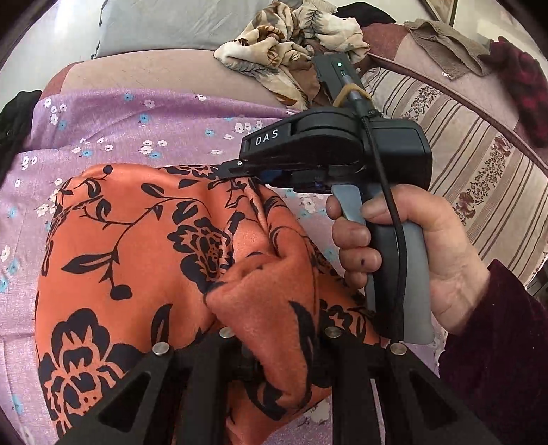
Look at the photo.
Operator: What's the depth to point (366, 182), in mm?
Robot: 127
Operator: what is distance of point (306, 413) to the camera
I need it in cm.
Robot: 11.1
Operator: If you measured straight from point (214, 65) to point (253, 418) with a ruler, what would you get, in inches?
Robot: 24.7
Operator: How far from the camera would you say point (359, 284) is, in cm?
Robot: 12.8
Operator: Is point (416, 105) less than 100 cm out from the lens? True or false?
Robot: True
